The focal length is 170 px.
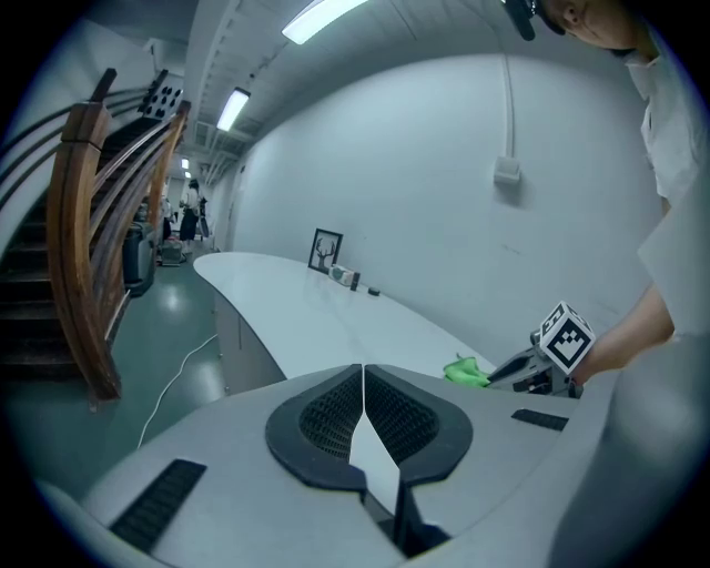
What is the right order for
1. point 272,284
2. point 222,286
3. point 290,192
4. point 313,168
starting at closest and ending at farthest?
point 222,286
point 272,284
point 313,168
point 290,192

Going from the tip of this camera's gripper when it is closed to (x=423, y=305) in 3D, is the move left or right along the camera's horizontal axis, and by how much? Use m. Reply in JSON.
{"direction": "right", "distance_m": 0.237}

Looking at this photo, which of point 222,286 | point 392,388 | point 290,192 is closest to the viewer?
point 392,388

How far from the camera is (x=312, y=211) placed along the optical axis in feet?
3.343

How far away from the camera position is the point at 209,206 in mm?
3781

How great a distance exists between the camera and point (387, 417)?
7.9 cm

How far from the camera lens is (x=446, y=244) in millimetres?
559

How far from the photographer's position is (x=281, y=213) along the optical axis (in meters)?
1.278

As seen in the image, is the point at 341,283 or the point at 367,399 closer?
the point at 367,399

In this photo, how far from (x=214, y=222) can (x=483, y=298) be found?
19.135 feet

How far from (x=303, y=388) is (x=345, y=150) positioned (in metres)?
1.146

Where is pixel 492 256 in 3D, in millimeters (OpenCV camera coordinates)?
(438, -88, 466)

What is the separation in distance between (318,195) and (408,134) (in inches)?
24.55

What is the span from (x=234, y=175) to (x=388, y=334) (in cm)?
428.1

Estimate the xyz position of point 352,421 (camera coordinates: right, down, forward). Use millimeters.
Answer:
(-4, 83, 85)

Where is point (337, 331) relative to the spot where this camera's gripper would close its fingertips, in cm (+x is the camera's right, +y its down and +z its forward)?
(-5.3, 4.9, 24.0)

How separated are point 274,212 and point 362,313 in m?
1.383

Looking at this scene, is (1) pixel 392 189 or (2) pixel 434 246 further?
(1) pixel 392 189

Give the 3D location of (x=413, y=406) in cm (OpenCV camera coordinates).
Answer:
(2.5, 5.7, 6.6)

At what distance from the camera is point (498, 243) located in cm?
45.1

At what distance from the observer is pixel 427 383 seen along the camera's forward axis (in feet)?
0.261

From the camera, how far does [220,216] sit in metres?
3.279

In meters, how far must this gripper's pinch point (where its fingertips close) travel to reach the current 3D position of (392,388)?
0.032

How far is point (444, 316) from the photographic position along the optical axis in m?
0.564

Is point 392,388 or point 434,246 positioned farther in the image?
point 434,246

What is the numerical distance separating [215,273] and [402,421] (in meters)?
0.600

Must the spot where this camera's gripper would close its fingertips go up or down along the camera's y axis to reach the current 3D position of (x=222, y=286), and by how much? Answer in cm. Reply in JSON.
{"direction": "up", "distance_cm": 4.5}
